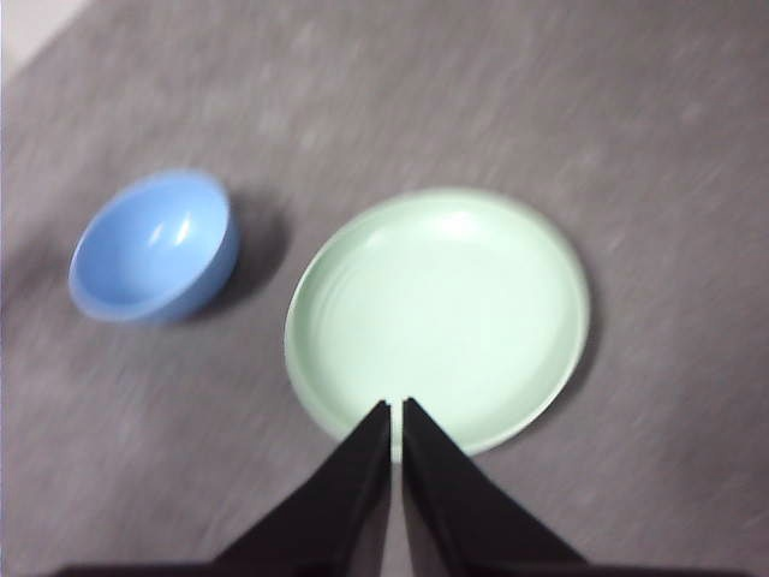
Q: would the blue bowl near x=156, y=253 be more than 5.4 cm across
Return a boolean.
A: true
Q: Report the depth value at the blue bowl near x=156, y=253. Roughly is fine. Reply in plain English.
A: 47 cm from the camera.
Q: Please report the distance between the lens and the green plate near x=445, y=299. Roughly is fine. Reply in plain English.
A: Its depth is about 39 cm.
